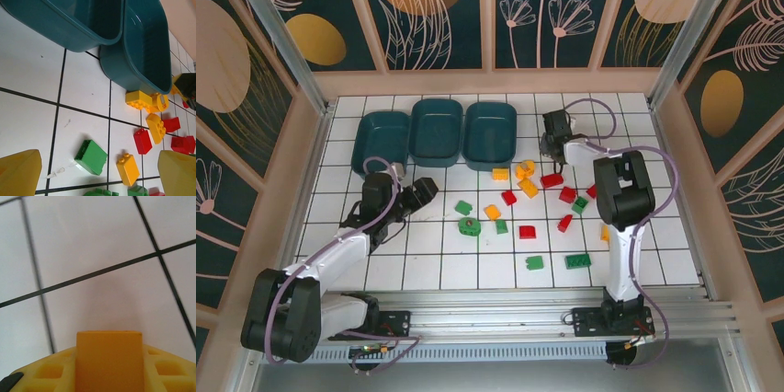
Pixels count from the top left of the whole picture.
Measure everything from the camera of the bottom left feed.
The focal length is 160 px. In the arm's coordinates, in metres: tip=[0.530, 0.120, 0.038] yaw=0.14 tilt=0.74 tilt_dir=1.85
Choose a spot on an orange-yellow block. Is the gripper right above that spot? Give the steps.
Orange-yellow block: pixel (109, 353)
Where the gripper would land: (108, 355)
Gap right in the picture ≈ 0.003 m
Gap up in the picture ≈ 0.003 m
Picture right, in the arm's axes = (cos(yaw), sin(yaw)) = (cos(0.14), sin(0.14)) = (0.990, 0.140)
Picture up, in the arm's axes = (-sin(yaw), cos(yaw)) = (-0.140, 0.990)
Move = gap right × picture right + gap up × picture up = 0.003 × (0.990, 0.140) + 0.003 × (-0.140, 0.990) = (0.003, 0.003) m
New position = tip + move = (0.530, 0.120) + (0.003, 0.003) = (0.533, 0.123) m
Length of the move = √(0.003² + 0.003²) = 0.004 m
Lined up (within 0.02 m)? 0.004 < 0.02, so yes
